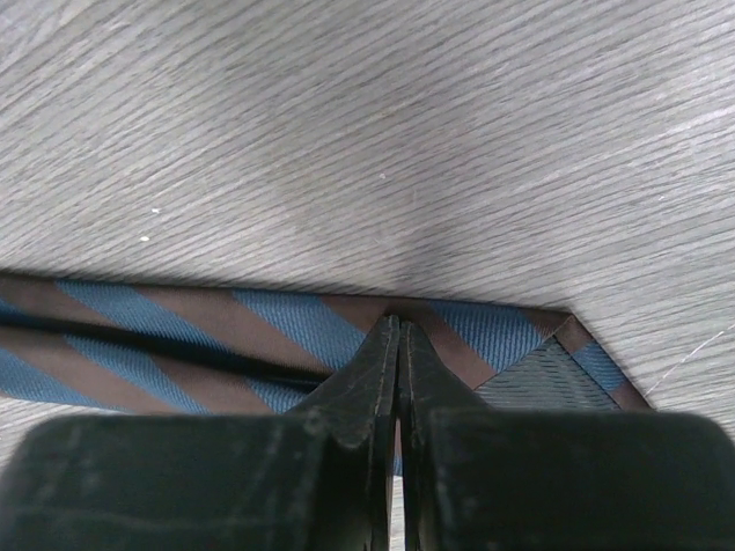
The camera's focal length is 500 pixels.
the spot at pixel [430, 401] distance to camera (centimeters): 8.6
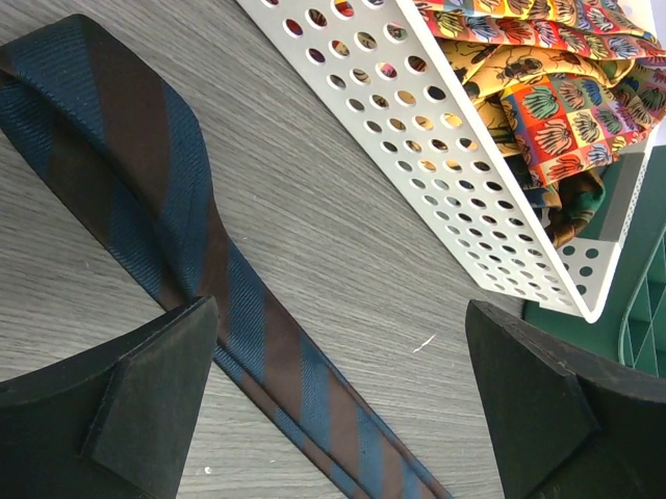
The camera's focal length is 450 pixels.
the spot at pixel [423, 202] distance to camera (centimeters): 26.1
